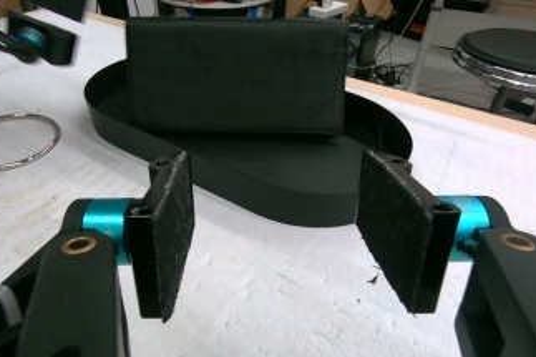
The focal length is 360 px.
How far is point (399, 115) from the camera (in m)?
0.359
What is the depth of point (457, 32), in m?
1.476
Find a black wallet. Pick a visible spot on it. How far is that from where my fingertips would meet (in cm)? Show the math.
Where the fingertips would meet: pixel (275, 219), depth ≈ 11.2 cm
Black wallet: pixel (231, 75), depth ≈ 30.5 cm
Forward = object depth - fingertip depth = 30.5 - 11.2 = 19.3 cm
Right of the fingertips ≈ -2.2 cm
Down from the fingertips ≈ -11.1 cm
Distance = √(forward² + right² + down²) = √(19.3² + (-2.2)² + (-11.1)²) = 22.4 cm
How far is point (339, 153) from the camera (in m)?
0.307
